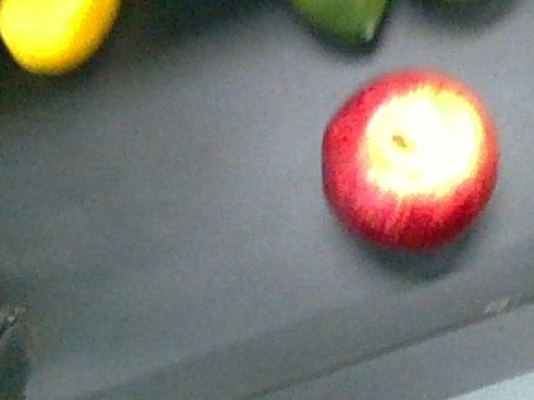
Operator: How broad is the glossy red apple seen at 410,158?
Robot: approximately 0.079 meters
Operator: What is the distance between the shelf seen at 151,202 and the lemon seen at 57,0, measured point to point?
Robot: approximately 0.121 meters
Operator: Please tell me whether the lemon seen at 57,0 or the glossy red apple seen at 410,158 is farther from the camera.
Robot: the lemon
